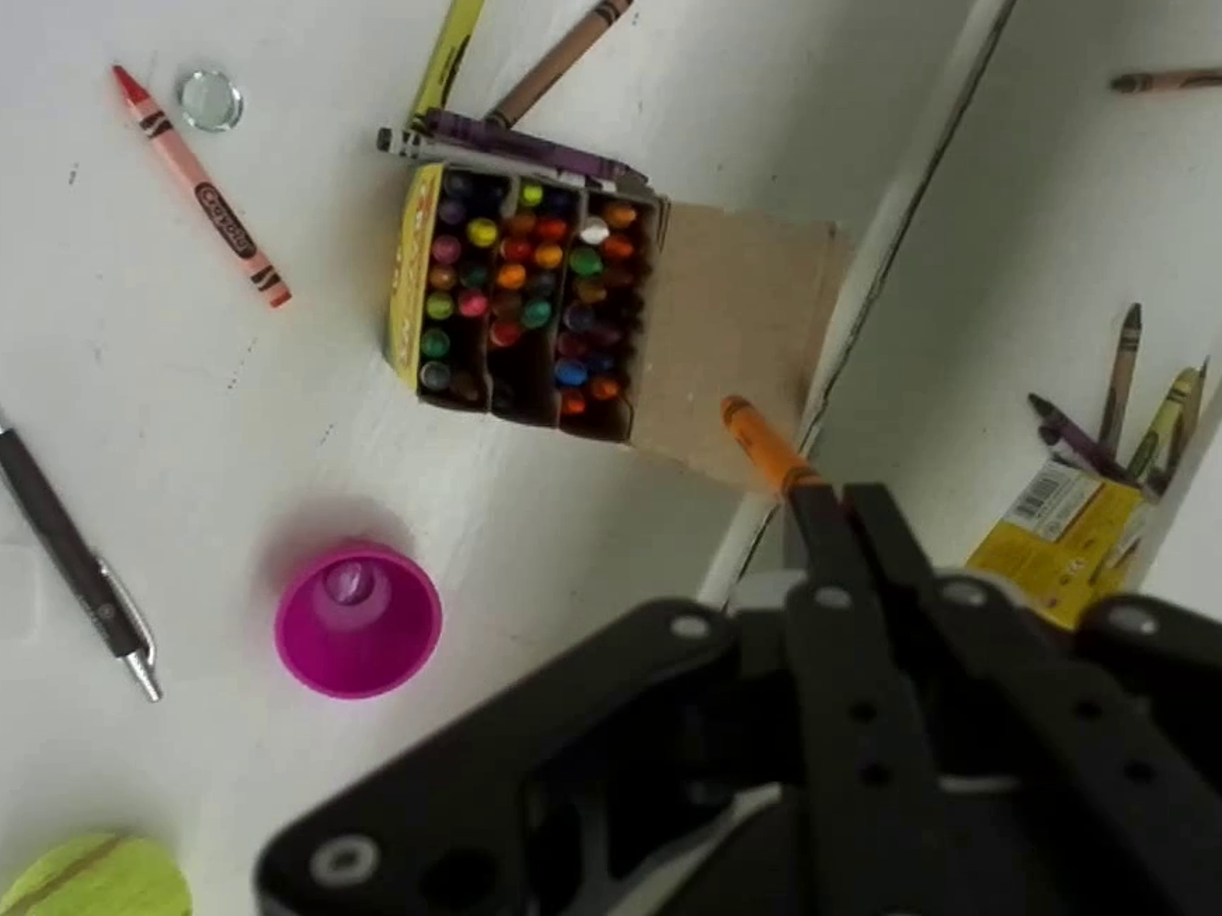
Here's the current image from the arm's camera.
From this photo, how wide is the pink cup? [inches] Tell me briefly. Best guess: 2.3 inches.
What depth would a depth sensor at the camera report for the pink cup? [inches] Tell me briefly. About 16.0 inches from the camera.
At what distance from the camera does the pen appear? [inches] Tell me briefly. Roughly 14.1 inches from the viewpoint.
